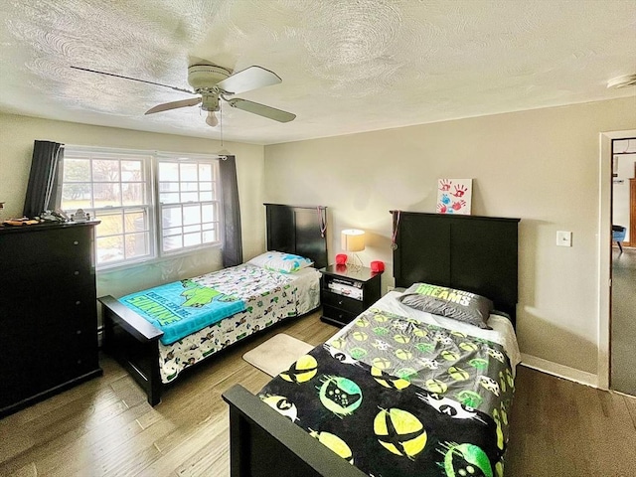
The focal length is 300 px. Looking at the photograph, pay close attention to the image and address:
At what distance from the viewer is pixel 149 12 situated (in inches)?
43.3

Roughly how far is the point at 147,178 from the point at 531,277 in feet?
13.7

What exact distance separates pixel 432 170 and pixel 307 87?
177 cm

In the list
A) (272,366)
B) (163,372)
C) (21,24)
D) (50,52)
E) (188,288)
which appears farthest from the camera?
(188,288)

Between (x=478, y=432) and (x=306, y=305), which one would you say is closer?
(x=478, y=432)

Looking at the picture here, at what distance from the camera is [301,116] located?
2.83 meters

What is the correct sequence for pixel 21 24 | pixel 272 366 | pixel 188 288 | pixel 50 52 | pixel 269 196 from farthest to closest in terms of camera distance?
1. pixel 269 196
2. pixel 188 288
3. pixel 272 366
4. pixel 50 52
5. pixel 21 24

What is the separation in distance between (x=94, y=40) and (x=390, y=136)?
110 inches

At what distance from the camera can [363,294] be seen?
3400mm

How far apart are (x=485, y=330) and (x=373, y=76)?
2.06 meters

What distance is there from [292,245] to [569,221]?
3.18m

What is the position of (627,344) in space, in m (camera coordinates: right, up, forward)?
(3.18, -1.09, 3.12)

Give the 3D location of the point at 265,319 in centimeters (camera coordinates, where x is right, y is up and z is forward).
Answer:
(-58, -90, 337)

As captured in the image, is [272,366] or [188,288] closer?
[272,366]

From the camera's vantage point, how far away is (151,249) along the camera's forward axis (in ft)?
12.1

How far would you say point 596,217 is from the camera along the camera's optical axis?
7.93 ft

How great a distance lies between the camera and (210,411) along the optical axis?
91.2 inches

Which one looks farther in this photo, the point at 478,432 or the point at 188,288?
the point at 188,288

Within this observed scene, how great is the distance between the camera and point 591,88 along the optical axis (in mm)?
2049

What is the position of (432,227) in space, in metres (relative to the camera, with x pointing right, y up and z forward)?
(1.20, 0.12, 3.16)

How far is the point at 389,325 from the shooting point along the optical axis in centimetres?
249

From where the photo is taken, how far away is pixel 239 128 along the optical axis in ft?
11.1

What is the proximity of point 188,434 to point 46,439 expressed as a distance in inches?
37.1
